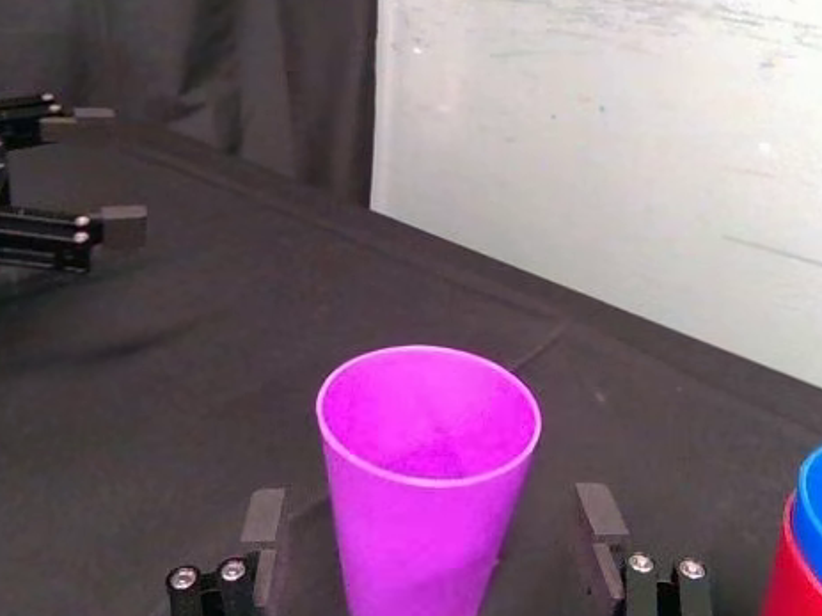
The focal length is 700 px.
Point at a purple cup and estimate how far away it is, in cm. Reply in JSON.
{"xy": [432, 426], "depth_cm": 23.8}
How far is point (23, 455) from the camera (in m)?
0.29
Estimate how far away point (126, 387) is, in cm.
33.9
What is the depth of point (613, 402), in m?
0.34
